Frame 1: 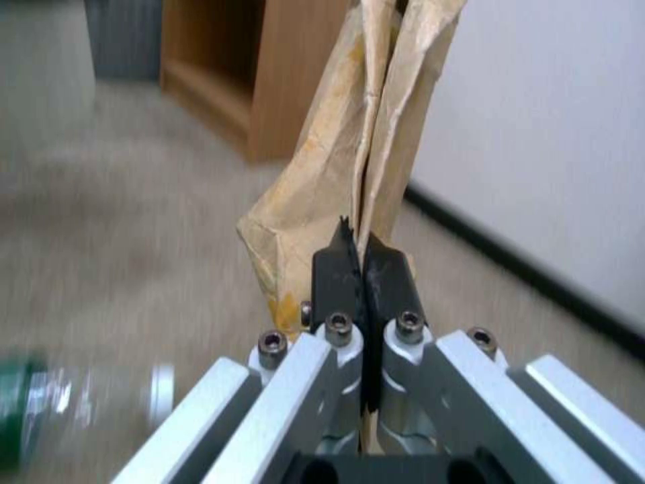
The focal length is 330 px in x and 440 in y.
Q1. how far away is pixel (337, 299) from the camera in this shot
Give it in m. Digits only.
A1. 0.106

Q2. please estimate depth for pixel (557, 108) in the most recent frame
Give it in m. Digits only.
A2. 0.645

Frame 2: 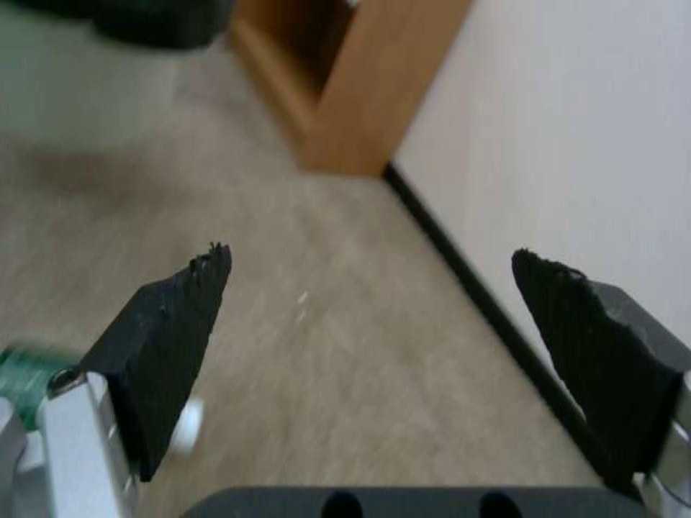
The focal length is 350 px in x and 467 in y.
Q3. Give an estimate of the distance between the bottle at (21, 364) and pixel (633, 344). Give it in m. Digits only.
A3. 0.352

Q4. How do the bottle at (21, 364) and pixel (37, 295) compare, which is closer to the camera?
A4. bottle at (21, 364)

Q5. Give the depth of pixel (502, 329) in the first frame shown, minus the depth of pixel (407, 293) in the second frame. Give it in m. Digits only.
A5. -0.113

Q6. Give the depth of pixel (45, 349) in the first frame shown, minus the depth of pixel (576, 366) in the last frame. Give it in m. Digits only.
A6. 0.232

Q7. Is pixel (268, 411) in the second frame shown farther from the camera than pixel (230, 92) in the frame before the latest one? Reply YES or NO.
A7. NO.

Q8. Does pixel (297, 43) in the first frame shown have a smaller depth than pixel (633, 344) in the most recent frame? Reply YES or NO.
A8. NO.

